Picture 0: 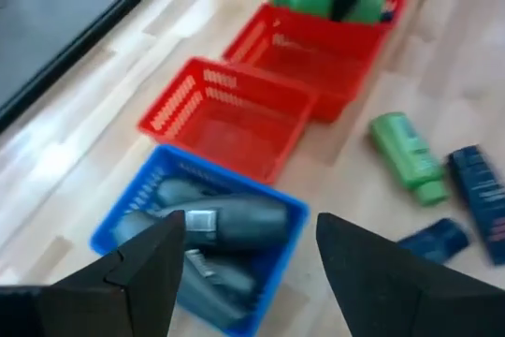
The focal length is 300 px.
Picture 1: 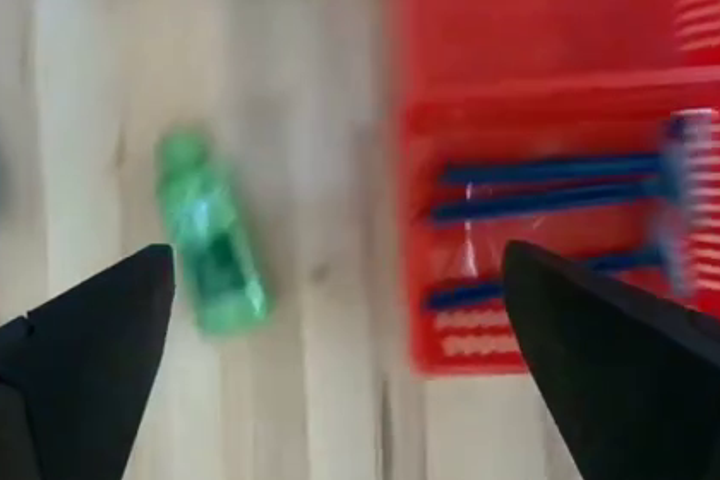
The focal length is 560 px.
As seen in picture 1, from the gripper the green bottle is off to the left.
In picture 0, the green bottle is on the right.
